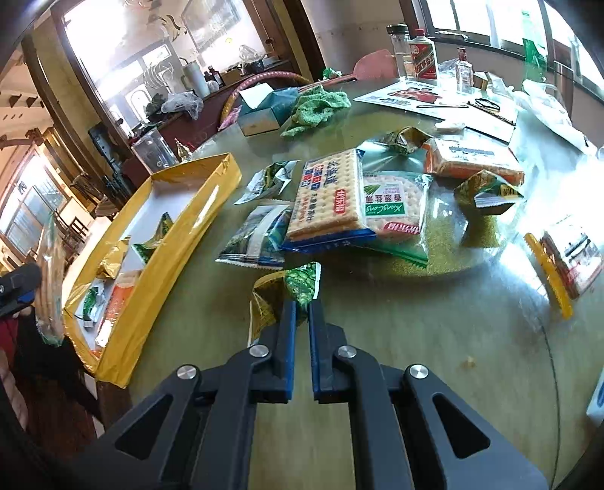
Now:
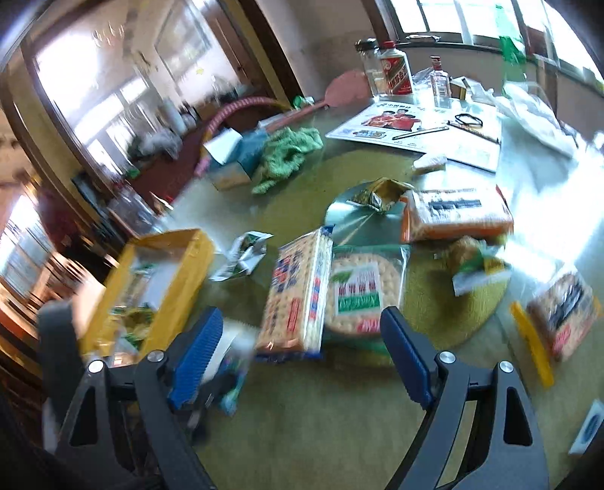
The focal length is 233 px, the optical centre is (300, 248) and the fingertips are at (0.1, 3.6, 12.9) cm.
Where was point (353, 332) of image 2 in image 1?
[379, 231]
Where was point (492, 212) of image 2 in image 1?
[505, 162]
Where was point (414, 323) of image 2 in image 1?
[435, 241]
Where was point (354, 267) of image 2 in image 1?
[381, 183]
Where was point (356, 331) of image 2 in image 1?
[383, 230]
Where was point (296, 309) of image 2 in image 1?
[343, 196]
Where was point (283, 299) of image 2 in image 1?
[321, 192]
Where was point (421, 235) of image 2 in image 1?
[442, 170]
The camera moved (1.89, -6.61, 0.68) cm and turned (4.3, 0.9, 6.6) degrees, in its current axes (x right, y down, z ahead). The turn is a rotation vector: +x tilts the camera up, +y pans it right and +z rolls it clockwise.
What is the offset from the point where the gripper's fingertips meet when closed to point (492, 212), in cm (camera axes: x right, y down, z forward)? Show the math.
Same point in image 1: (505, 162)
Lens distortion: too large to triangulate
Depth by eye ≈ 16.1 cm
Right of the camera ≈ 18.1 cm
Down from the camera ≈ -3.4 cm
From the fingertips = (right, down, depth) − fingertips = (18.1, -3.4, 16.1) − (0.1, 3.6, 12.9) = (18.0, -7.0, 3.2) cm
If I closed now, would that point be between the fingertips? no
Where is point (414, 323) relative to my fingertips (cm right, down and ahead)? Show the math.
Same point in image 1: (435, 241)
Lens distortion: too large to triangulate
Depth by eye ≈ 16.4 cm
Right of the camera ≈ 9.2 cm
Down from the camera ≈ 6.1 cm
From the fingertips = (right, down, depth) − fingertips = (9.2, 6.1, 16.4) − (0.1, 3.6, 12.9) = (9.1, 2.5, 3.5) cm
If I closed now, would that point be between the fingertips? no
